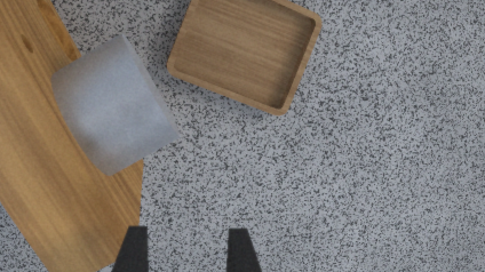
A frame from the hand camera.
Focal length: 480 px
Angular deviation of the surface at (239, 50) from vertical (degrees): 90
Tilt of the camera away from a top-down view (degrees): 16
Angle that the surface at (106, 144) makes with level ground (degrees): 22
